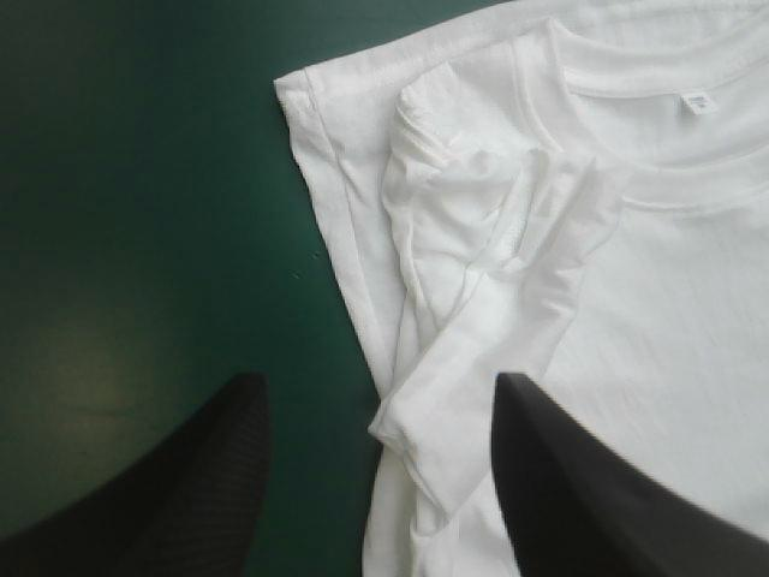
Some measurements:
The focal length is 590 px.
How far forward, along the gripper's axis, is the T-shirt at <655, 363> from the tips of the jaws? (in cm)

16.0 centimeters from the fingertips.

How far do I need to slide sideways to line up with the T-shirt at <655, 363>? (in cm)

Approximately 13.8 centimeters to the right.

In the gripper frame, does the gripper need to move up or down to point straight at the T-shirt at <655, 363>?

Shift down.

